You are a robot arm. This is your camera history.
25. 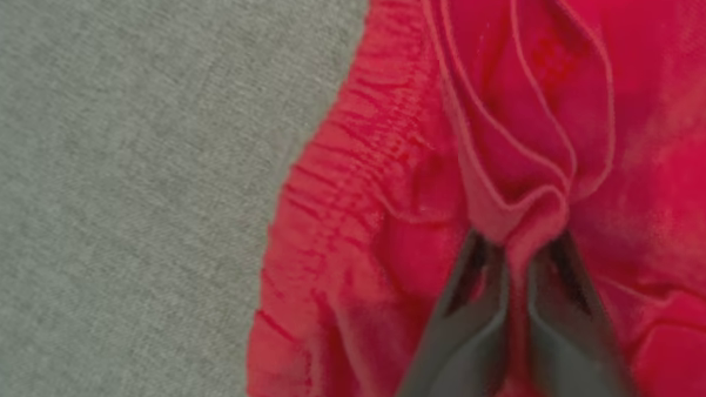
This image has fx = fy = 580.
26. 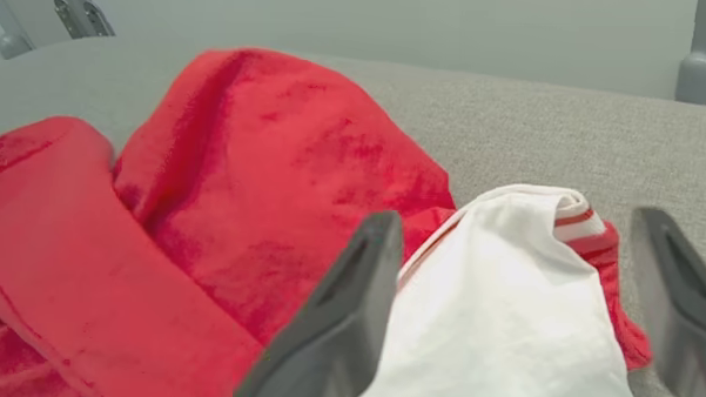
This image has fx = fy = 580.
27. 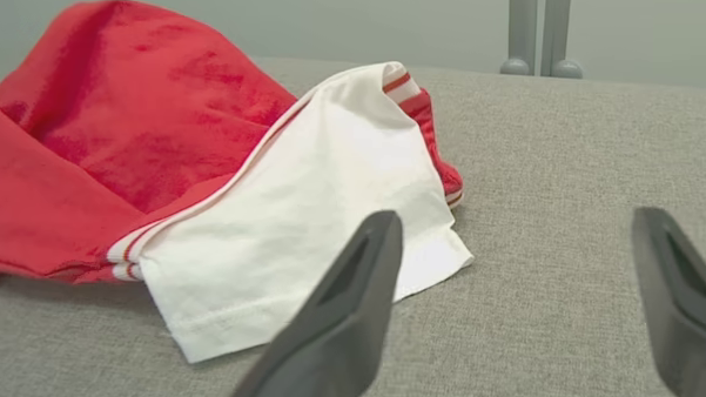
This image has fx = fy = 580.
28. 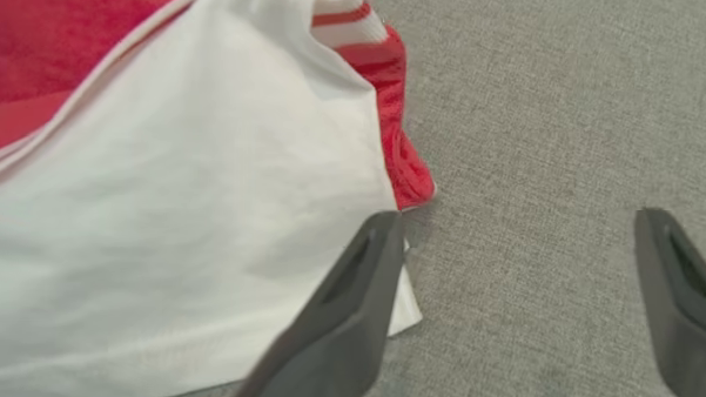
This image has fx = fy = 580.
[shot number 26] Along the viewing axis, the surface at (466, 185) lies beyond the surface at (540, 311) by 11.8 cm.
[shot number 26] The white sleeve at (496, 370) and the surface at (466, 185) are 13.4 cm apart.
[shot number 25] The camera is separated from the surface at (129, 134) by 16.4 cm.
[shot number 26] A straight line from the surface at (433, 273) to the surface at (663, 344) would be 12.1 cm long.
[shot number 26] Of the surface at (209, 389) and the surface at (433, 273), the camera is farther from the surface at (209, 389).
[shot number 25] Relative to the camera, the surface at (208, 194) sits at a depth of 15.8 cm.
